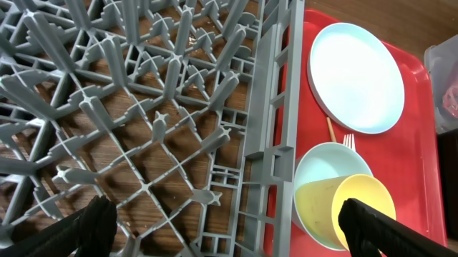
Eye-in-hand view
The forward distance from the fingertips along the approach axis to the yellow cup located at column 321, row 205 is 93mm.
To bring the tool in line with the yellow cup located at column 321, row 205, nudge it right.
